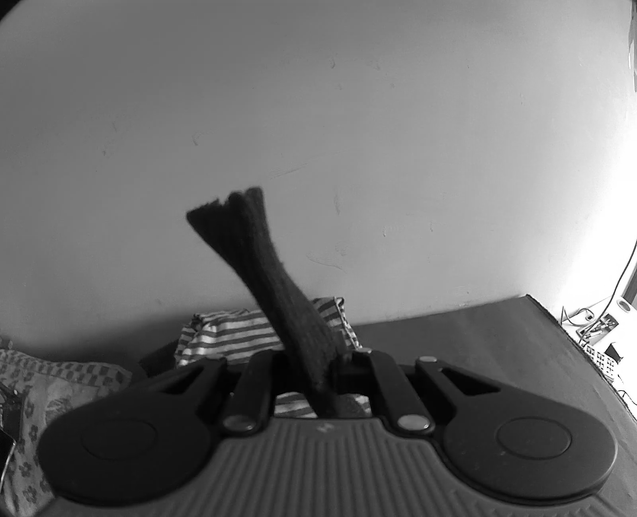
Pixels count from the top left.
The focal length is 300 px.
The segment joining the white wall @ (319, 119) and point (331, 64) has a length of 7 cm.
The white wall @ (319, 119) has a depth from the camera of 33 cm.
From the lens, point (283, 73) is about 29 cm away.
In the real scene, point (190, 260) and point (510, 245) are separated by 56 cm, point to point.
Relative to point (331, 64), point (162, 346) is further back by 16 cm.
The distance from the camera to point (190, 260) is 39 cm.
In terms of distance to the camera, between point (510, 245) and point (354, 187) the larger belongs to point (510, 245).
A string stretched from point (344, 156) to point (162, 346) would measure 43 cm.
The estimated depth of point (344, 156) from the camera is 36 cm.
